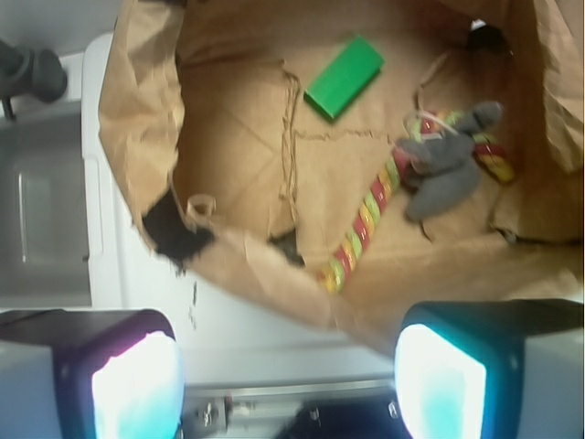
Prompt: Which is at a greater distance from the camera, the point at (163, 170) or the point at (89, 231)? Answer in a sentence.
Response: The point at (89, 231) is more distant.

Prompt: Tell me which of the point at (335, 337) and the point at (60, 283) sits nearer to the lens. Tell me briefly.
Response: the point at (335, 337)

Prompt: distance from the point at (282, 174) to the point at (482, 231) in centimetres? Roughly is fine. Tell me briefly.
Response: 16 cm

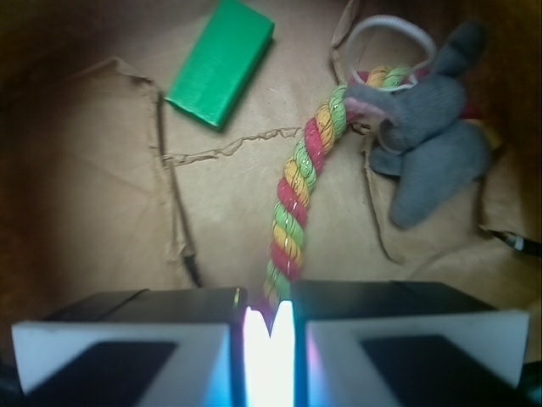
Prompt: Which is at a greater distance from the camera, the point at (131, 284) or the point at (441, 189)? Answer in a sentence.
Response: The point at (131, 284) is more distant.

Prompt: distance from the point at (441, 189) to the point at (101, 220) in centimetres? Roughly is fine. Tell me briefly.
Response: 17 cm

